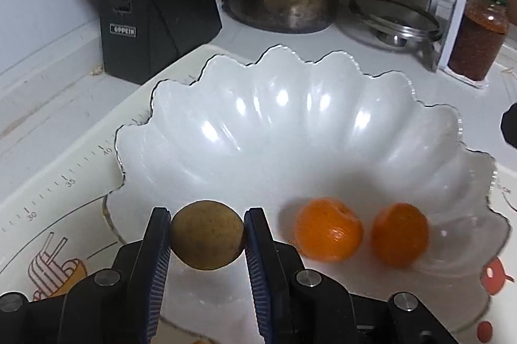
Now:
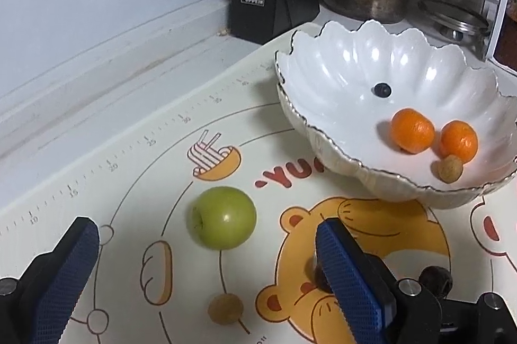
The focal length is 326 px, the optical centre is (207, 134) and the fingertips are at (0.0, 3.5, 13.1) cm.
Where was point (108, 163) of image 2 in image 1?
out of view
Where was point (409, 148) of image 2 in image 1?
[322, 260]
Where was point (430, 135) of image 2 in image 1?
[353, 240]
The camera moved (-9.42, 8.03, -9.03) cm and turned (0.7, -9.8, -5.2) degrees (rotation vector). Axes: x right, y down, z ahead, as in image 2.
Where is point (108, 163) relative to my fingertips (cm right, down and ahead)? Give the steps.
In image 1: out of view, so can't triangulate
Depth by eye ≈ 32.8 cm
Right of the camera ≈ -10.2 cm
Down from the camera ≈ 3.0 cm
Offset = (right, down, depth) - fingertips = (-10.2, 3.0, 32.8) - (0.0, 3.5, 13.1) = (-10.2, -0.5, 19.7) cm
Would closing now pinch that exact spot? no
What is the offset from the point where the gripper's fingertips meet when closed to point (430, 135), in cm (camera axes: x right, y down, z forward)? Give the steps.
In image 1: (353, 240)
Lens distortion: too large to triangulate
Depth by eye ≈ 25.9 cm
Right of the camera ≈ 21.4 cm
Down from the camera ≈ 0.1 cm
Offset = (right, down, depth) - fingertips = (21.4, 0.1, 25.9) - (0.0, 3.5, 13.1) = (21.4, -3.4, 12.8) cm
Would closing now pinch that exact spot? no
